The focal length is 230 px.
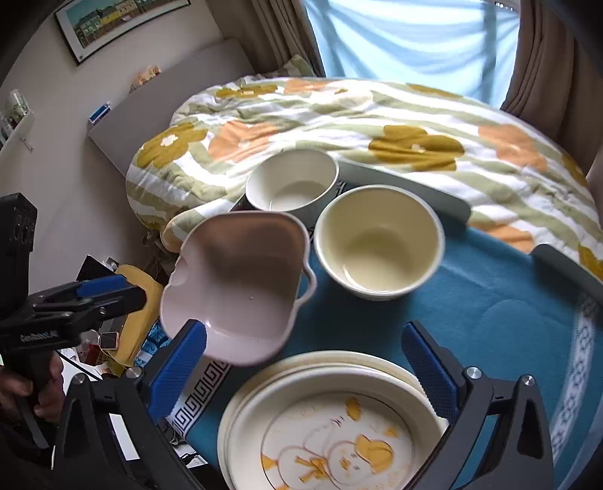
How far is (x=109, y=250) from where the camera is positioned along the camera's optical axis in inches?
37.67

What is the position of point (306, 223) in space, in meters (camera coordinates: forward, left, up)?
(0.267, -0.005, 0.039)

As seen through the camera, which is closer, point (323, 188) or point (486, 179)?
point (323, 188)

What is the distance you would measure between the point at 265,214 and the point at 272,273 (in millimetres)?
70

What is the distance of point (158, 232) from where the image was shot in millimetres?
1021

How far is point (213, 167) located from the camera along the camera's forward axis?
0.735 m

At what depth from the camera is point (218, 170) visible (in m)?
0.729

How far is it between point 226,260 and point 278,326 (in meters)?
0.108

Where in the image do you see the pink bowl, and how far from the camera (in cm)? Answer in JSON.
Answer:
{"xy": [237, 283], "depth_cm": 26.8}

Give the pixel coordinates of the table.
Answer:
[509,309]

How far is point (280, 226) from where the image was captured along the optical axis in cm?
22.8

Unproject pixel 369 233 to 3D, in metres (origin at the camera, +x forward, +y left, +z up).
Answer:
(0.242, -0.072, 0.026)

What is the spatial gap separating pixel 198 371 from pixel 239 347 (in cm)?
7.5

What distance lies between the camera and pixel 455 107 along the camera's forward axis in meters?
0.605

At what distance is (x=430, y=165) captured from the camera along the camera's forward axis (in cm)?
51.5

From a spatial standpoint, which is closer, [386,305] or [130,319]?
[386,305]

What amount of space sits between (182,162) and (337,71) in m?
1.164

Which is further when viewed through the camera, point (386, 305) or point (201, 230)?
point (201, 230)

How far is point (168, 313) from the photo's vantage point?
0.681ft
